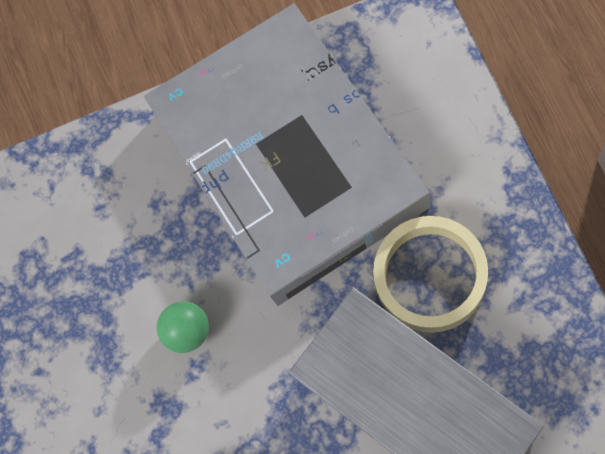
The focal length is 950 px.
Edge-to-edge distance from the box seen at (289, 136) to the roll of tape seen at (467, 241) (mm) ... 4 mm
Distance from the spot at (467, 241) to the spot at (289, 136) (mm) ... 175 mm
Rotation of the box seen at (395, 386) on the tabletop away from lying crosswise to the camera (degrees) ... 38 degrees
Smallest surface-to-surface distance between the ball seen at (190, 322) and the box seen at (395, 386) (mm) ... 84 mm
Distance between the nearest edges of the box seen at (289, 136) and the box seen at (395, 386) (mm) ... 36 mm
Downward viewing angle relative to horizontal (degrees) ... 72 degrees
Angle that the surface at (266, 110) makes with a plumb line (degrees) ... 90 degrees
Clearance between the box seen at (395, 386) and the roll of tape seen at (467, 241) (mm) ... 6 mm
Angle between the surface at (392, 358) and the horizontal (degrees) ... 0 degrees
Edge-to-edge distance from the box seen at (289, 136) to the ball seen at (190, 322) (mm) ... 54 mm
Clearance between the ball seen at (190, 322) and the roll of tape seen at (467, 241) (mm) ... 142 mm
